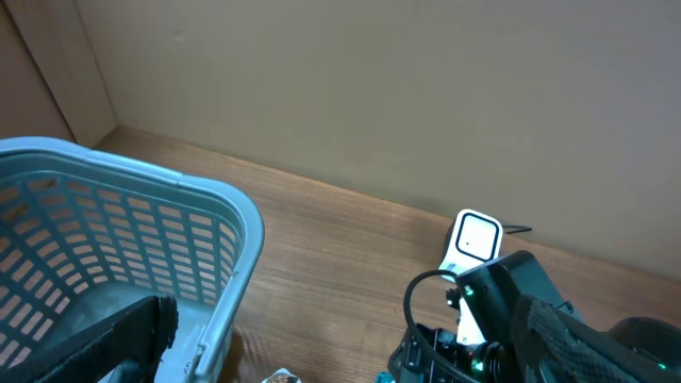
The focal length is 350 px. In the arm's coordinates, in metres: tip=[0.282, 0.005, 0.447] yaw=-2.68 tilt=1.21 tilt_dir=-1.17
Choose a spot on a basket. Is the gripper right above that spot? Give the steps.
Basket: pixel (123, 230)
Going straight down, the gripper lands: below the picture
Gap right in the picture: about -0.222 m
Gap up in the picture: about 0.211 m
Picture right, in the arm's axes = (cos(yaw), sin(yaw)) = (cos(-2.68), sin(-2.68)) = (-0.895, -0.445)
Picture up, in the arm's axes = (-sin(yaw), cos(yaw)) = (0.445, -0.895)
Move = gap right * picture right + gap up * picture up = -0.222 * (-0.895, -0.445) + 0.211 * (0.445, -0.895) = (0.293, -0.090) m
Goal = tip + move = (0.282, 0.005) + (0.293, -0.090) = (0.575, -0.085) m
Length of the move = sqrt(0.293^2 + (-0.090)^2) = 0.307 m
Lined up (within 0.02 m)? 0.307 >= 0.02, so no
